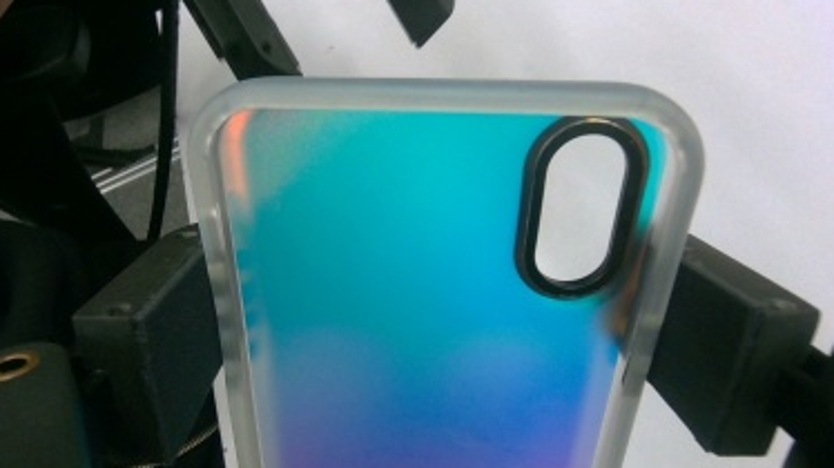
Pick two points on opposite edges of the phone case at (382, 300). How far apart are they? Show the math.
Real size ≈ 7.9 cm
Edge pixels: (215, 300), (667, 300)
Apparent size = 667 − 215 = 452 px
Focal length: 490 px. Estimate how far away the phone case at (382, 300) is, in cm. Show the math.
Depth = focal length × real size ÷ apparent size = 490 × 7.9 ÷ 452 = 8.6 cm
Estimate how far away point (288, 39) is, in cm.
38.0
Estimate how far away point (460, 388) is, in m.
0.094
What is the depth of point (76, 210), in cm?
44.6
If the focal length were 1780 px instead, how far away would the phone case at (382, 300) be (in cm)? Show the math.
Depth = focal length × real size ÷ apparent size = 1780 × 7.9 ÷ 452 = 31.1 cm
